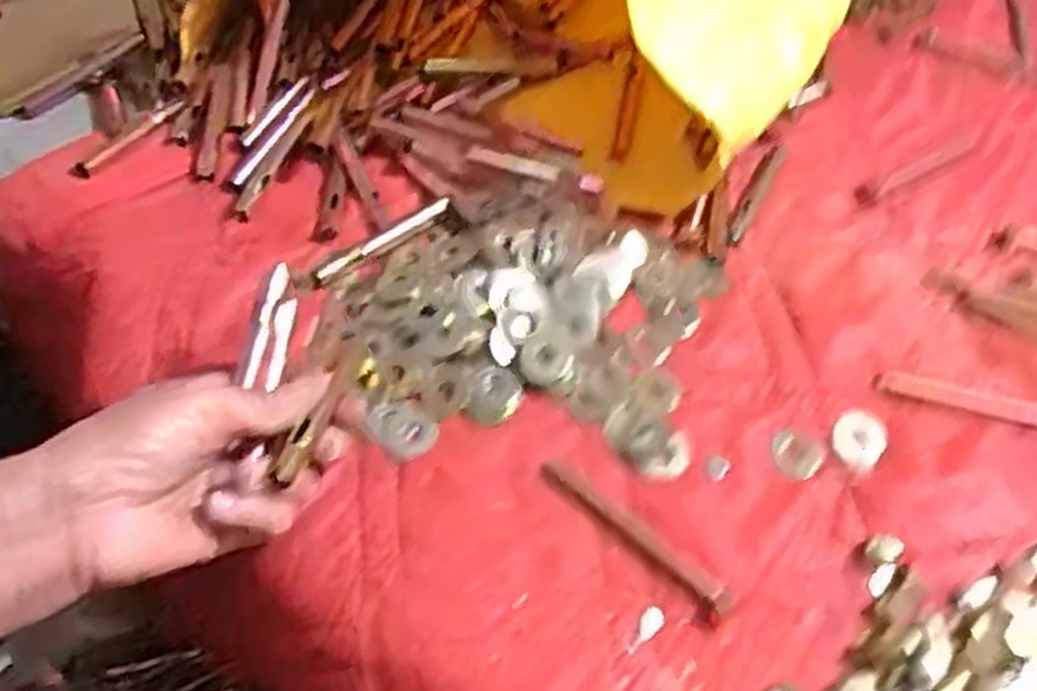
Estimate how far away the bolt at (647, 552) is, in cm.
42.6
